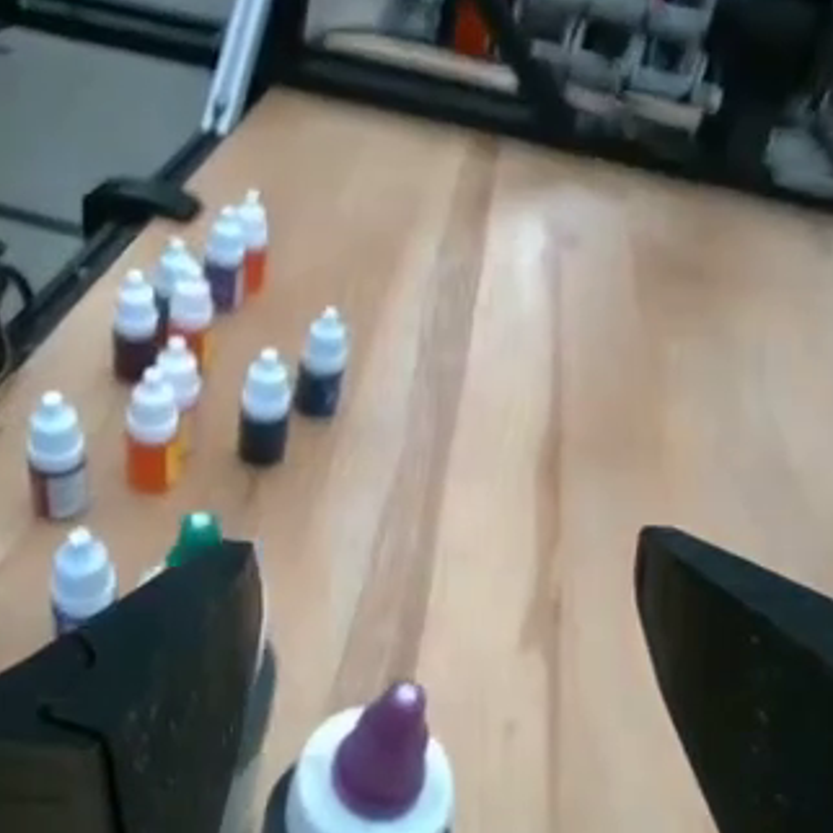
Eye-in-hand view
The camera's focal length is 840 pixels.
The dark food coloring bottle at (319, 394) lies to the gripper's left.
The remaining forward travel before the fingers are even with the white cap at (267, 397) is 8 in.
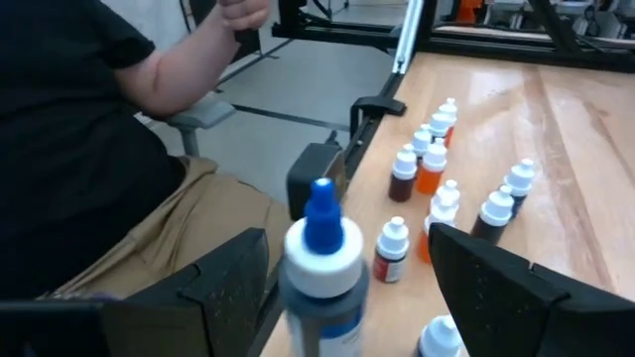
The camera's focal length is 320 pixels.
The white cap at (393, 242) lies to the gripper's right.
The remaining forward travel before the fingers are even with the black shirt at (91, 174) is 12 in.
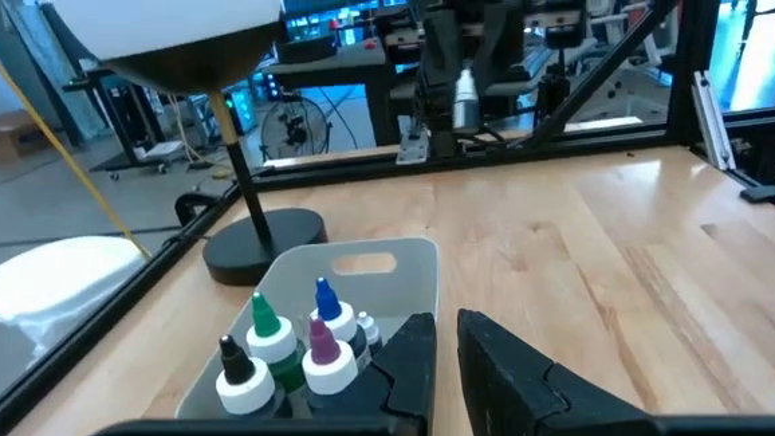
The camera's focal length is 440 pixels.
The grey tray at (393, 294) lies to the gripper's left.
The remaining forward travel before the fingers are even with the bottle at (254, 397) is 3 in.
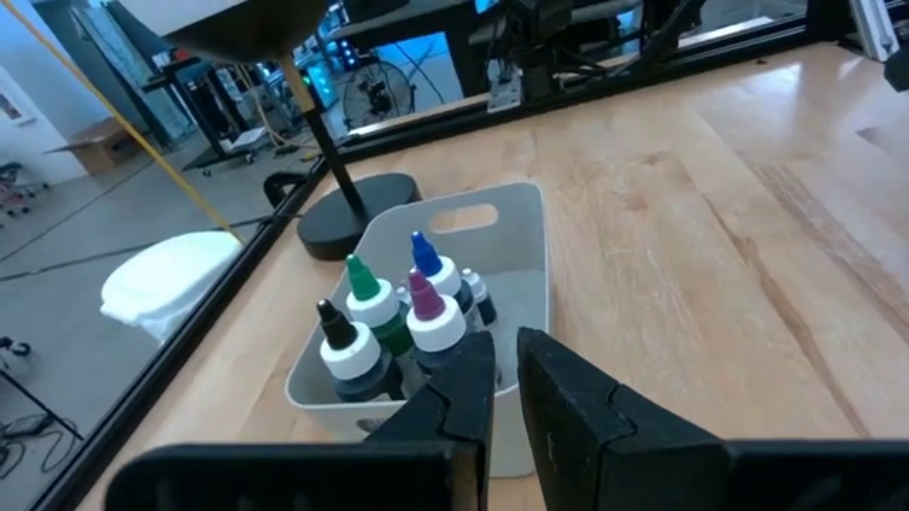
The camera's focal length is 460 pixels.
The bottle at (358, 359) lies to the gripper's left.
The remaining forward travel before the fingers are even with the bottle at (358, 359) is 4 in.
